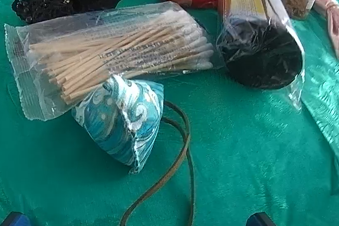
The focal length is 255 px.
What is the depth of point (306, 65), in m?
0.20
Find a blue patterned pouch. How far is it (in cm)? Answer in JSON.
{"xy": [123, 122], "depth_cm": 10.5}
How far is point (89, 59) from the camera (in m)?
0.14
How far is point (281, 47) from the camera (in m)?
0.14
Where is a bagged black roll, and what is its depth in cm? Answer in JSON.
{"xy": [259, 39], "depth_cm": 13.6}
